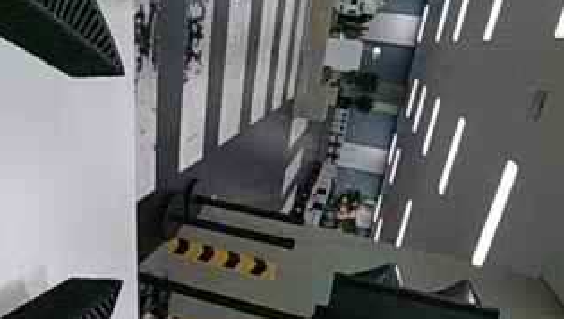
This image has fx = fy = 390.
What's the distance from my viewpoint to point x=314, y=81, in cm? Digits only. 729
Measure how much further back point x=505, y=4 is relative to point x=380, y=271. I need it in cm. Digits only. 342
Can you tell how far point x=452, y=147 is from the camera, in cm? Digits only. 627
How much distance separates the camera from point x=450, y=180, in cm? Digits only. 613
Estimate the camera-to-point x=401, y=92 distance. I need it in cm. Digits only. 1463
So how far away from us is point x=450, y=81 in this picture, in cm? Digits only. 758
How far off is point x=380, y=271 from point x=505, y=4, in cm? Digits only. 496
